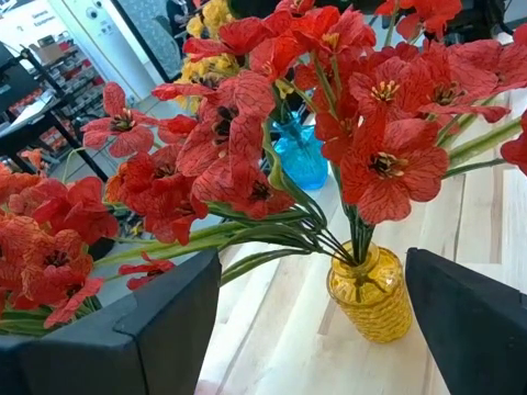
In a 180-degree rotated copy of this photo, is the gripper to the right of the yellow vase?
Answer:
yes
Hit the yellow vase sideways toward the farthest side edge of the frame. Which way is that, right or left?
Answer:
left
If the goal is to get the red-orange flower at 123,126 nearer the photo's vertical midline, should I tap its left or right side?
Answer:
left
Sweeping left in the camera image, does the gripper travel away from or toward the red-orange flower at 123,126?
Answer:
toward
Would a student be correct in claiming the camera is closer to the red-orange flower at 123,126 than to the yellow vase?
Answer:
yes
